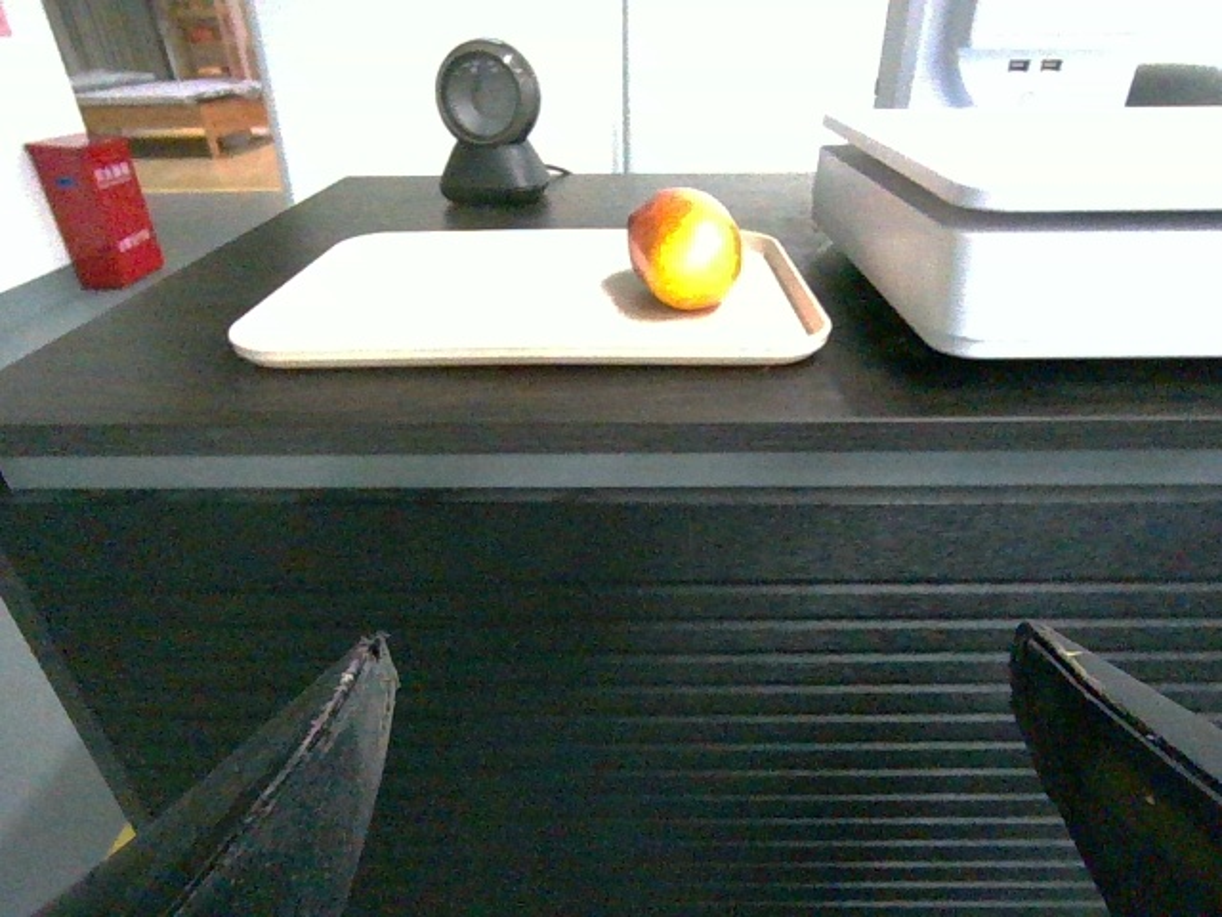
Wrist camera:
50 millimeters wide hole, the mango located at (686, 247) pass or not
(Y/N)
N.
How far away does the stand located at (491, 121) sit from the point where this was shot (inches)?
26.6 inches.
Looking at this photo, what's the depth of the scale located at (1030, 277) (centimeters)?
31.6 centimeters.
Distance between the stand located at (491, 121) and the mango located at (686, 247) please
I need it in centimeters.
36.3 centimeters.
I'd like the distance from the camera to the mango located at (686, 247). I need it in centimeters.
40.6 centimeters.
